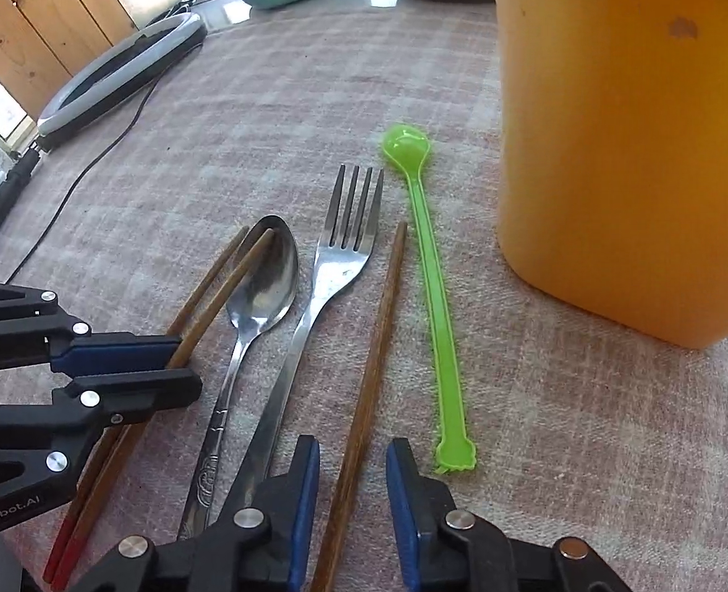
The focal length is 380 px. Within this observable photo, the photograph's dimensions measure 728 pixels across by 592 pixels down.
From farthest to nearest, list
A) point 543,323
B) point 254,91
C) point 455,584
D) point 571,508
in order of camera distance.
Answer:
1. point 254,91
2. point 543,323
3. point 571,508
4. point 455,584

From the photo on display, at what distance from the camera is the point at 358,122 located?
20.8 cm

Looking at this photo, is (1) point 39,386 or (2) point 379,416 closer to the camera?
(2) point 379,416

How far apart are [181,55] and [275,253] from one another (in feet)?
1.11

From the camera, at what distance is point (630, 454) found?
0.11 m

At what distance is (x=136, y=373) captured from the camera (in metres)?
0.12

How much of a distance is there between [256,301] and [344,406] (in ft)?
0.20

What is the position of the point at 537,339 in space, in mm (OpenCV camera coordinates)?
(66, 15, 133)

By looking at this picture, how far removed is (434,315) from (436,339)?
10mm

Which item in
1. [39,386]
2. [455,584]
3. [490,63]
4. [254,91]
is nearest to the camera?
[455,584]

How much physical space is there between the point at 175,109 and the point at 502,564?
0.35m

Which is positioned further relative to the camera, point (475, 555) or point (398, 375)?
point (398, 375)

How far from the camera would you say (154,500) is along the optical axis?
0.12 m

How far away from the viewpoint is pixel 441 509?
3.11 inches

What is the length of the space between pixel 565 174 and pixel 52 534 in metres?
0.27

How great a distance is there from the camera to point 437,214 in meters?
0.17

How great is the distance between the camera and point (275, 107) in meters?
0.23

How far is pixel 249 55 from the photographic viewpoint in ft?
0.95

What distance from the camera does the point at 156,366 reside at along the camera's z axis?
0.14m

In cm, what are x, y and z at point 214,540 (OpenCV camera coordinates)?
(-3.1, 4.9, 6.2)

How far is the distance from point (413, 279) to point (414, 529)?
100 mm

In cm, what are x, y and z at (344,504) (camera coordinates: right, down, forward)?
(-0.6, 7.0, 11.5)
